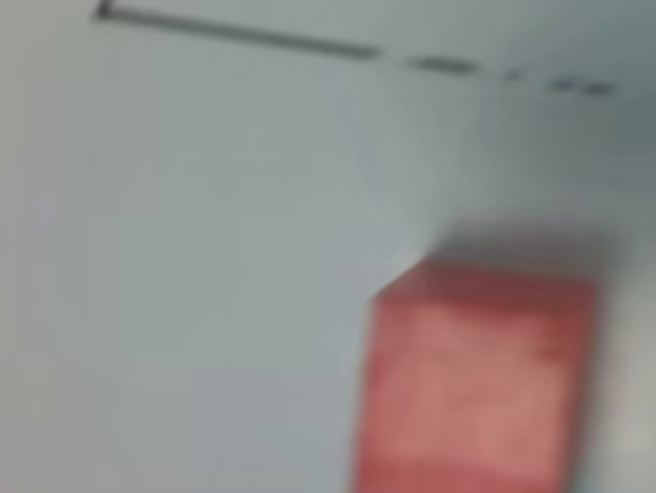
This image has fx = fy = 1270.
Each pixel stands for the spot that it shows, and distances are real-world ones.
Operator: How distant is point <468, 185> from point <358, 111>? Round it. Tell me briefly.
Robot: Straight-line distance, point <358, 111> to point <468, 185>: 3 cm.
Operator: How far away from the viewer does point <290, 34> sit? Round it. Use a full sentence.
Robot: The camera is separated from point <290, 34> by 29 cm.
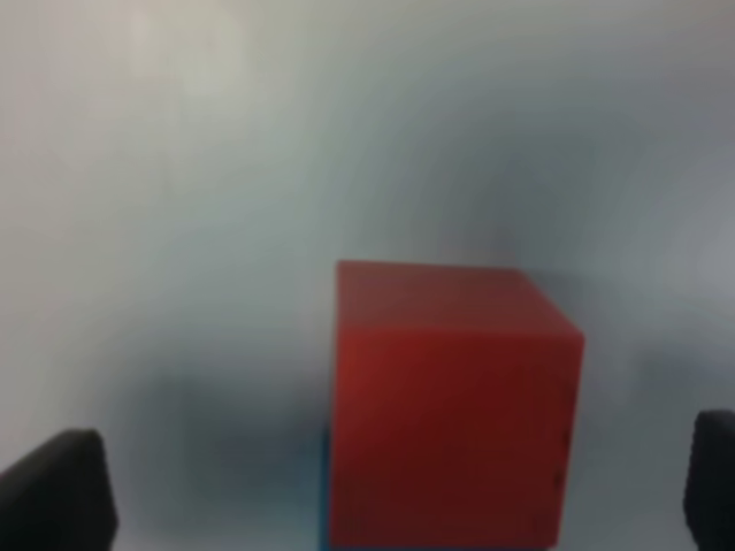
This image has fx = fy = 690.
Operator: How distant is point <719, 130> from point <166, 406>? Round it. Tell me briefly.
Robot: Straight-line distance, point <166, 406> to point <719, 130>: 15 cm.
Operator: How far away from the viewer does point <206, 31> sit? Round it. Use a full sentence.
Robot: The camera is separated from point <206, 31> by 15 cm.
